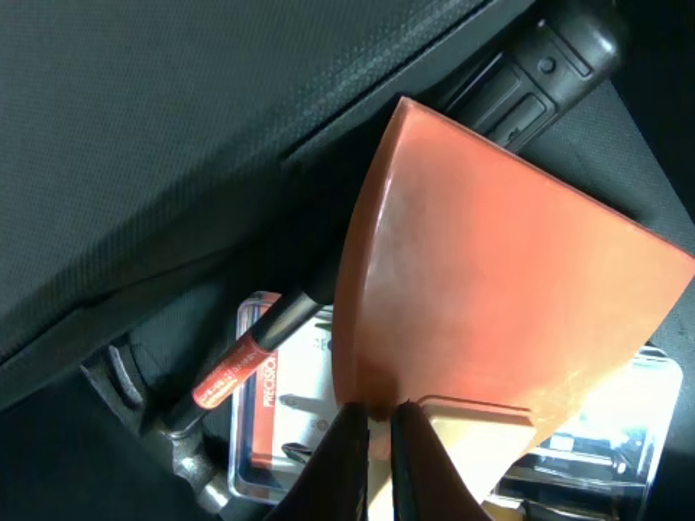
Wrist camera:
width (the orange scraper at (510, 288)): 4.8 cm.
